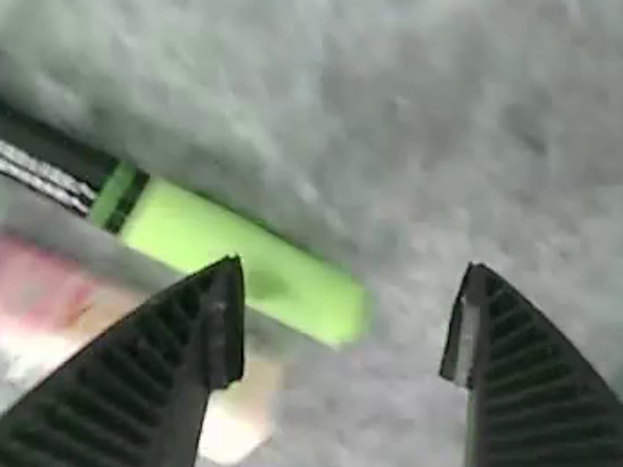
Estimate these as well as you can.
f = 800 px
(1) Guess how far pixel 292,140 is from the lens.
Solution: ~13 cm
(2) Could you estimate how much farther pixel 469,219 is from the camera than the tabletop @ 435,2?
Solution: ~2 cm
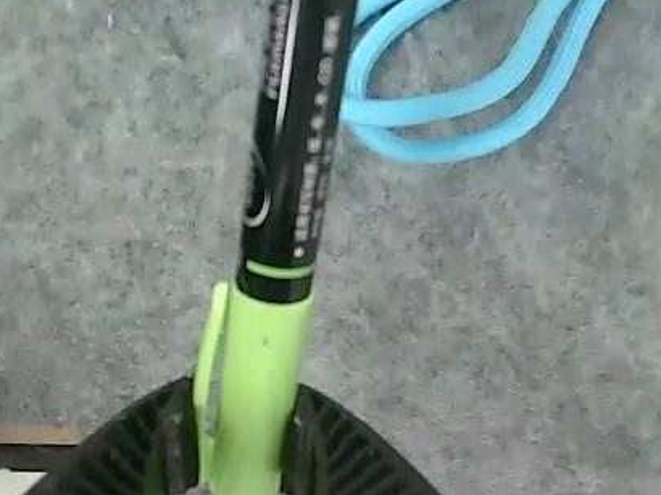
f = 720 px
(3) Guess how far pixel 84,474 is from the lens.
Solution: ~10 cm
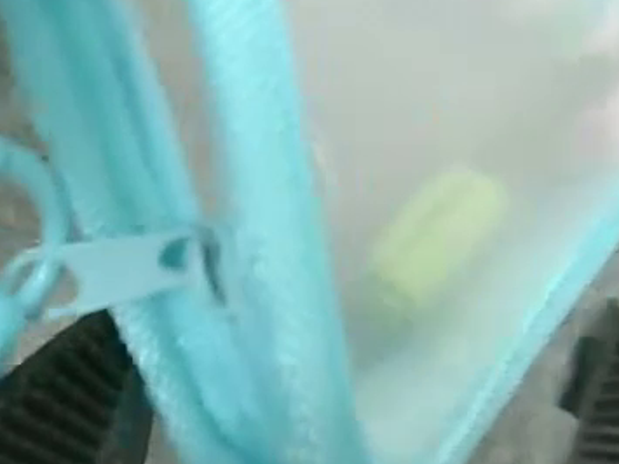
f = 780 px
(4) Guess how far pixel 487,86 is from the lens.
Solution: ~23 cm
